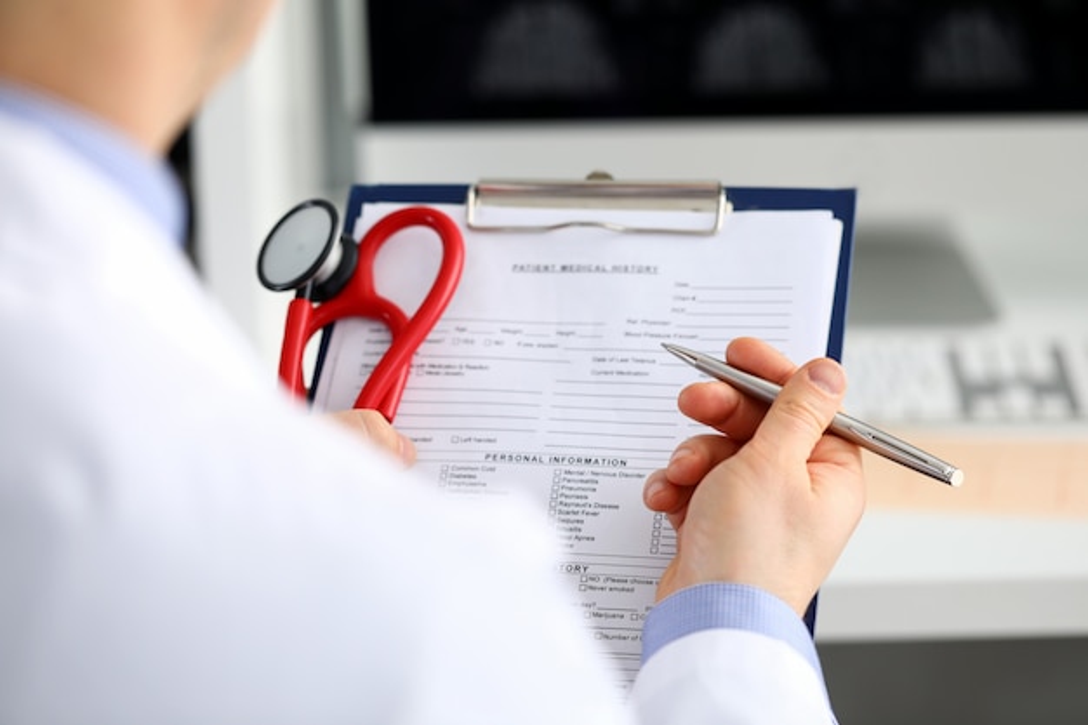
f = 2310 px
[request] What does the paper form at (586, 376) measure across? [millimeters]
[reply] About 213 mm.
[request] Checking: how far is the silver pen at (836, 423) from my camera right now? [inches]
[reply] 37.0 in, roughly.
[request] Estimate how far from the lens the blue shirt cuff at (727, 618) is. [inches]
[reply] 33.3 in.
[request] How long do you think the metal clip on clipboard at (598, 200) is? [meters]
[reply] Looks like 0.117 m.
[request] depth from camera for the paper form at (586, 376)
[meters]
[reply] Around 0.982 m.
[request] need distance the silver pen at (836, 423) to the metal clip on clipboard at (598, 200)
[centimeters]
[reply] approx 15.8 cm
